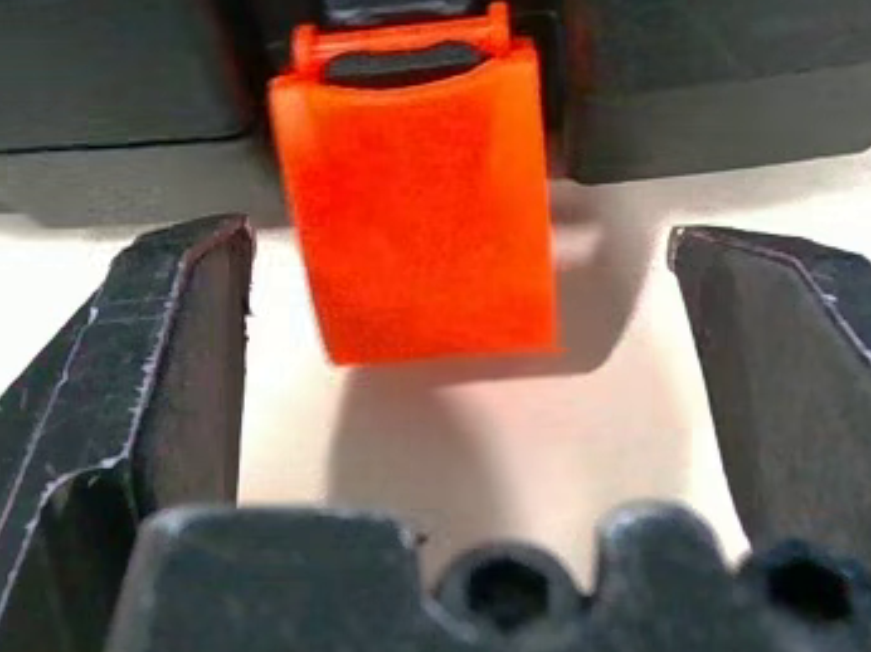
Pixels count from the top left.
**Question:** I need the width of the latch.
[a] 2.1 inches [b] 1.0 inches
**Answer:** b

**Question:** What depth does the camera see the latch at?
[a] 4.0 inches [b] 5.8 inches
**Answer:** a

